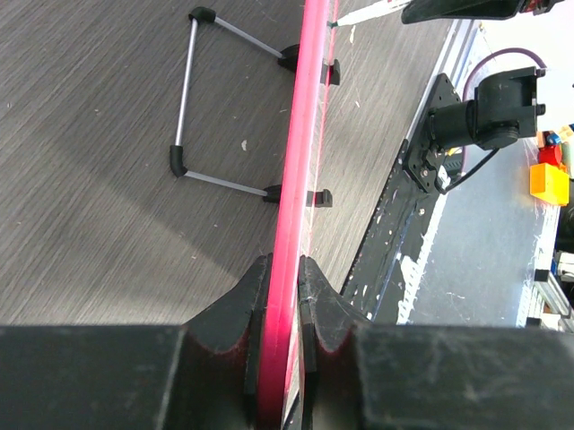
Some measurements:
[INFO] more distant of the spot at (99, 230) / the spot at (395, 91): The spot at (395, 91)
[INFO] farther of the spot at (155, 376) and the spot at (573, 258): The spot at (573, 258)
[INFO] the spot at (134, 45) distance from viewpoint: 31.0 cm
